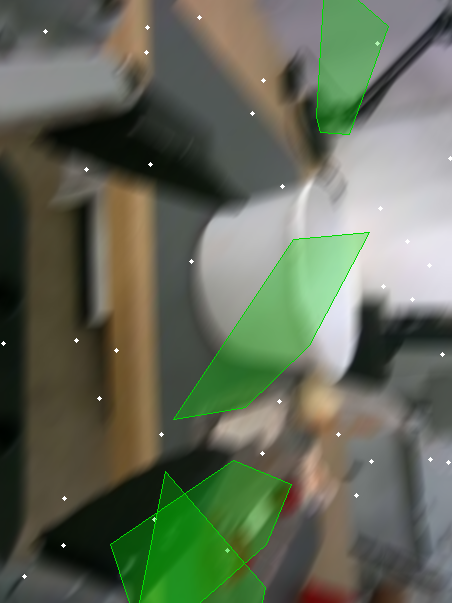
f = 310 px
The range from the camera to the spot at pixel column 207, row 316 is 0.323 m.
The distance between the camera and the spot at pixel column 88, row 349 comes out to 1.274 m.
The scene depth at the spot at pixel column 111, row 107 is 0.072 m.
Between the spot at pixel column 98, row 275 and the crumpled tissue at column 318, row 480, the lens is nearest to the crumpled tissue at column 318, row 480.
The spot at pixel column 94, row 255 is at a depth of 1.256 m.
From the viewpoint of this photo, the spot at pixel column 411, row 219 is 0.827 m away.
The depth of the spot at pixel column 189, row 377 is 0.304 m.
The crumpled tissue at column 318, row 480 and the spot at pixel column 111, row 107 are 0.577 m apart.
